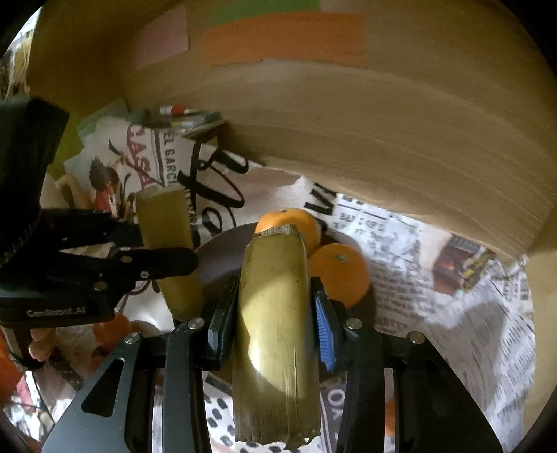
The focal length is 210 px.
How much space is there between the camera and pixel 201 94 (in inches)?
10.42

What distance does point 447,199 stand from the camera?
19.7 centimetres

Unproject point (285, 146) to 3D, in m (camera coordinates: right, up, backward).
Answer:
(0.018, 0.112, -0.270)

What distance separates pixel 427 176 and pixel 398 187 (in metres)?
0.041

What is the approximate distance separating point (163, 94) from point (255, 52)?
0.199 m

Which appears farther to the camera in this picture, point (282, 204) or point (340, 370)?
point (282, 204)

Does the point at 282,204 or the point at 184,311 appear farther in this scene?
the point at 282,204

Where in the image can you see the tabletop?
(543, 313)

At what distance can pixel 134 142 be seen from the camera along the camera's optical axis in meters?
0.209

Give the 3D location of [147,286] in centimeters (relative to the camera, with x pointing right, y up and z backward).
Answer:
(-14.9, -6.6, -22.0)

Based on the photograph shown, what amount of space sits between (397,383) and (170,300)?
161mm

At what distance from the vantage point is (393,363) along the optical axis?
61 mm

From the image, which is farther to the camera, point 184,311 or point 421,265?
point 421,265

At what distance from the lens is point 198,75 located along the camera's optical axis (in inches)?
9.50

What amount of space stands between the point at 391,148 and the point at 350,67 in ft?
0.328

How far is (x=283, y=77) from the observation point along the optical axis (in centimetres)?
20.4

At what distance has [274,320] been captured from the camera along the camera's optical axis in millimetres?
85

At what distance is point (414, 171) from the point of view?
204 mm
